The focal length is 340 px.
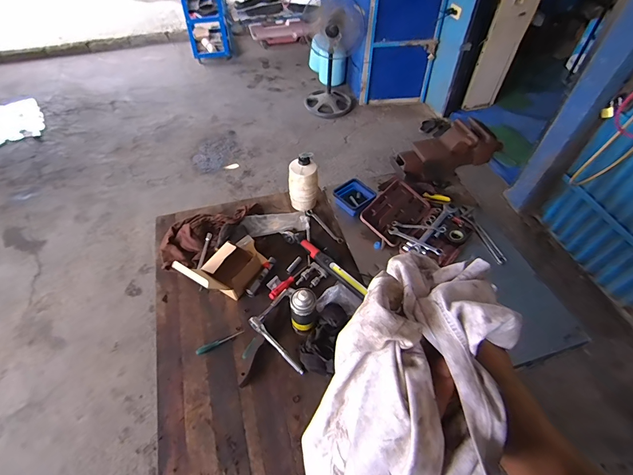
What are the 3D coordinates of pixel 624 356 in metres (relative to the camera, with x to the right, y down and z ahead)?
(1.377, 0.531, 1.505)

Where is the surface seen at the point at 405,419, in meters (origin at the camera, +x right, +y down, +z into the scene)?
(0.068, 0.138, 0.256)

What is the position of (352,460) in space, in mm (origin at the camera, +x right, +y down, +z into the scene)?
(29, 176, 266)

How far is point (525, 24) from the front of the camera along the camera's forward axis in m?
2.183

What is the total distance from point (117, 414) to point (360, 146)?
2.139 meters

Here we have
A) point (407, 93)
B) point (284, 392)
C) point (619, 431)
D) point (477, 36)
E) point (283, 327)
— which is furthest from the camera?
point (407, 93)

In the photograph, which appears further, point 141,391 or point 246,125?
point 246,125

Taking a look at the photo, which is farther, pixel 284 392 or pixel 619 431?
pixel 619 431

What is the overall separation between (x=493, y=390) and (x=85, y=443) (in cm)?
168.7

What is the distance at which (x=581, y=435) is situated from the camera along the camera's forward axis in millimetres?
1352

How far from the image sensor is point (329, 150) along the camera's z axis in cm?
247.5

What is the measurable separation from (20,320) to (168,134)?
1.487m

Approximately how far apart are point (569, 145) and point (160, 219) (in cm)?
184.7

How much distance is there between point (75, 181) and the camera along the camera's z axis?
2182mm

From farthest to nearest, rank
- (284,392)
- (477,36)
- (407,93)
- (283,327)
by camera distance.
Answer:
(407,93) > (477,36) > (283,327) > (284,392)

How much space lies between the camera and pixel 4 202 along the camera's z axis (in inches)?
82.08

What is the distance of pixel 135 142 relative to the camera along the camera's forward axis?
2.434 meters

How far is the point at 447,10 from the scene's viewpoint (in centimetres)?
217.5

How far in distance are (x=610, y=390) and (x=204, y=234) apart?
1755mm

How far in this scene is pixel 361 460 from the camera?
10.36 inches

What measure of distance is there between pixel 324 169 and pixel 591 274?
1.648m

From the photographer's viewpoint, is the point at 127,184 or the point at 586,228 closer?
the point at 586,228

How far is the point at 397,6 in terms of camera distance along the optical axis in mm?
2173
